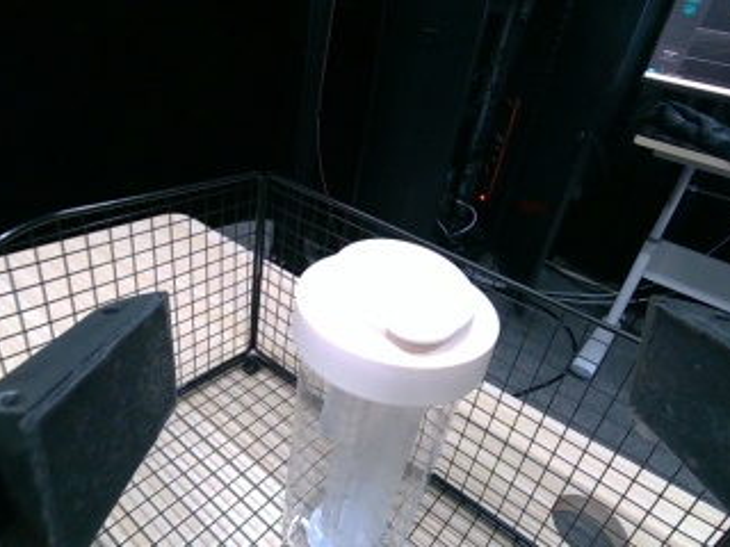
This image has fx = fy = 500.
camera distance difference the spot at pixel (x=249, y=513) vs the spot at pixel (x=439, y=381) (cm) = 12.1
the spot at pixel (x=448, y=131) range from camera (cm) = 148.6
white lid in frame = True
